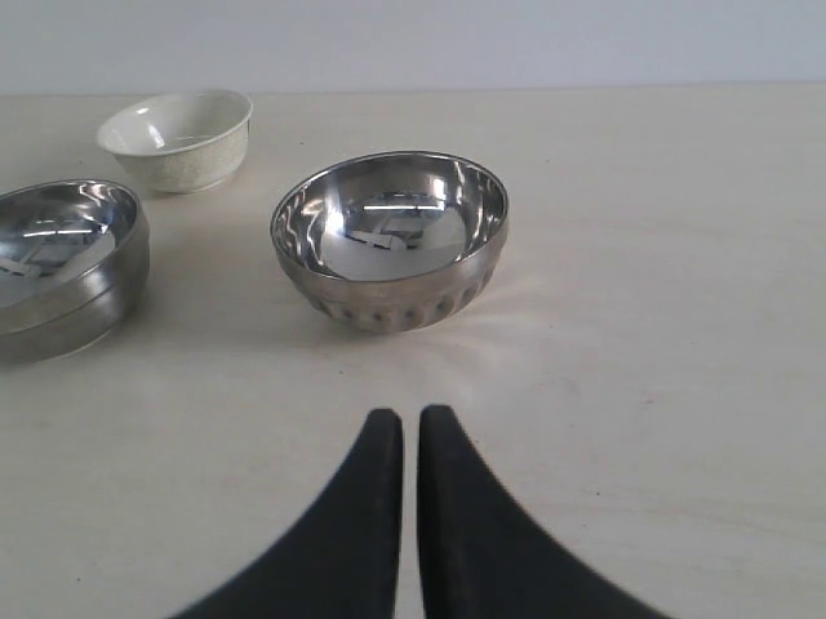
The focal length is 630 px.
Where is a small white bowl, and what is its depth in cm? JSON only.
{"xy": [159, 132], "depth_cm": 56.6}
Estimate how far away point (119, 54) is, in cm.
70.2
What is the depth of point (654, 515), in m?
0.274
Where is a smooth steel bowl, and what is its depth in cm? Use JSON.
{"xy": [389, 239], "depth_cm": 38.2}
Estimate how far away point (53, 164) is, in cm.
60.4
